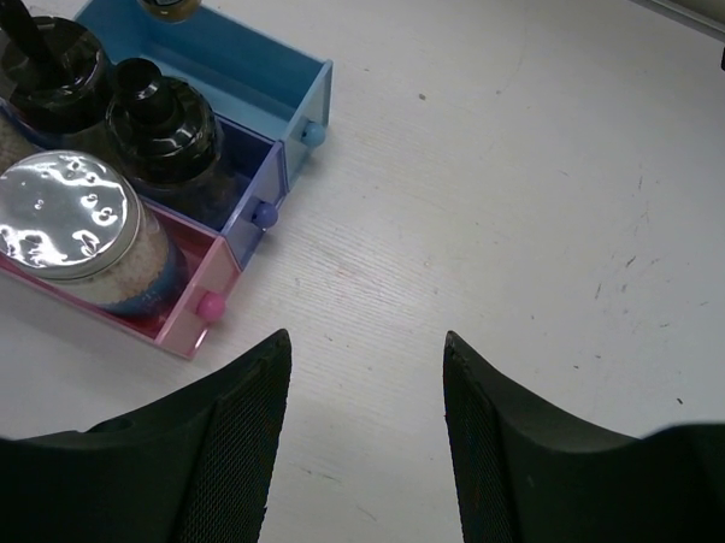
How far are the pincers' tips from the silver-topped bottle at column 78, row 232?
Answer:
I'd put it at 0.14 m.
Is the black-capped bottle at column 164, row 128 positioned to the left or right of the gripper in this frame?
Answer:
For the black-capped bottle at column 164, row 128, it's left.
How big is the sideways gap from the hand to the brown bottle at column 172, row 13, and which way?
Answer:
Approximately 0.13 m left.
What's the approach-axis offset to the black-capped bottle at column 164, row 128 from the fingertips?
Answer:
Close to 0.14 m.
